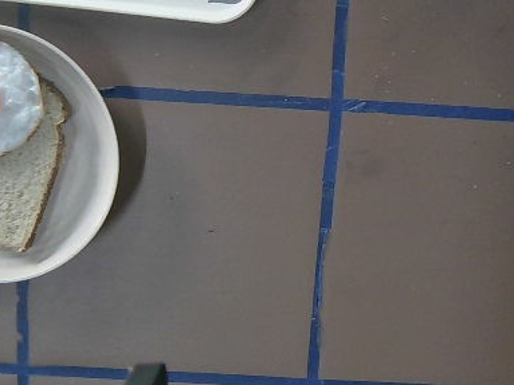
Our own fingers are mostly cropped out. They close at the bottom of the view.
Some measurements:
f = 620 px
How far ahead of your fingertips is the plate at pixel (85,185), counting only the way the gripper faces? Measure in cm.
33.6 centimeters
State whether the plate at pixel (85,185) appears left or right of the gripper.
left
